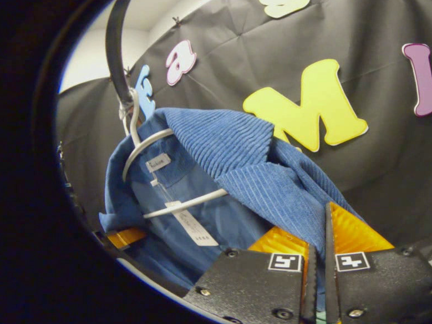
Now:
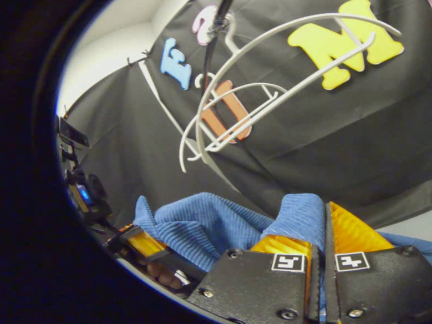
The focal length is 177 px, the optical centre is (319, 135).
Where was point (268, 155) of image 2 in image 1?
hidden
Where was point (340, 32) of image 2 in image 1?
[298, 103]
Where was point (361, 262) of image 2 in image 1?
on the gripper
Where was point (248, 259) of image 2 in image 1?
on the gripper
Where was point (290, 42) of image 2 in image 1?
[245, 107]
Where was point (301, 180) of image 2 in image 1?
hidden
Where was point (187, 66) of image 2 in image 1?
[152, 103]
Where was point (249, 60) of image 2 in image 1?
hidden
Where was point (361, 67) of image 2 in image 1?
[316, 148]
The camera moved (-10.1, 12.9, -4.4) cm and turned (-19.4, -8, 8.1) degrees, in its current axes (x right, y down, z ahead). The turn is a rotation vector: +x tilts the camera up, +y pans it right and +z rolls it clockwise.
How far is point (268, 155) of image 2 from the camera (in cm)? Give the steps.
Same point in image 1: hidden, so can't triangulate
Depth by eye ≈ 86.2 cm
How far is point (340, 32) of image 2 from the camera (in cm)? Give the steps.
Same point in image 1: (298, 103)
Lens distortion: too large to triangulate
Depth by eye ≈ 54.0 cm
